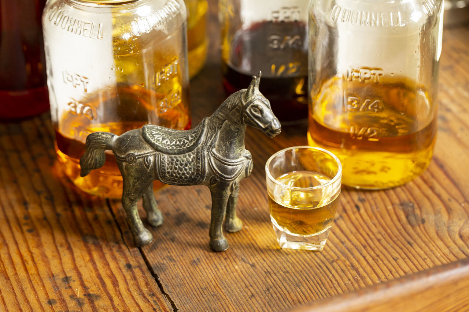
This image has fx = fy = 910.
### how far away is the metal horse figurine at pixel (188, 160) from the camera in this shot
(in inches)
21.6 inches

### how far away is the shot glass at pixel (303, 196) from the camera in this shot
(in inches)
22.7 inches

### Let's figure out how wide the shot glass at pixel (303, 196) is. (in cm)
4.5 centimeters

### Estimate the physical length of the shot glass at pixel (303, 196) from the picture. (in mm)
66 millimeters

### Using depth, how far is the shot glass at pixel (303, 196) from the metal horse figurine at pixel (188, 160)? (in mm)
80 millimeters

